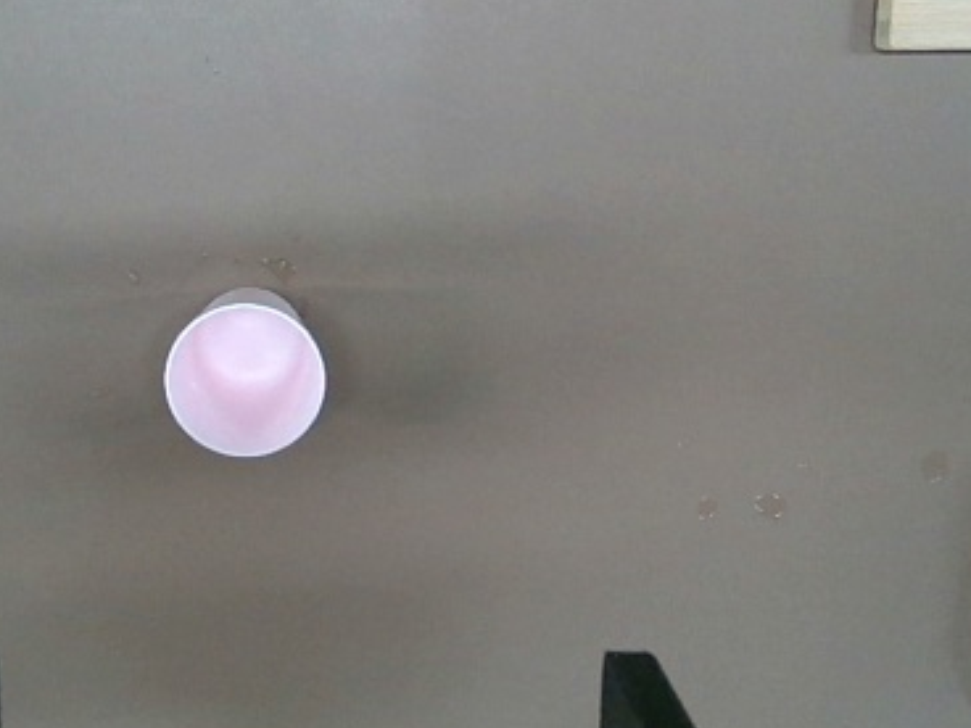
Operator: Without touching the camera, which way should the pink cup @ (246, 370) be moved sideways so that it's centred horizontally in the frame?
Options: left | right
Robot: right
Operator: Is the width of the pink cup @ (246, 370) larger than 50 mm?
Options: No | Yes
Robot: Yes
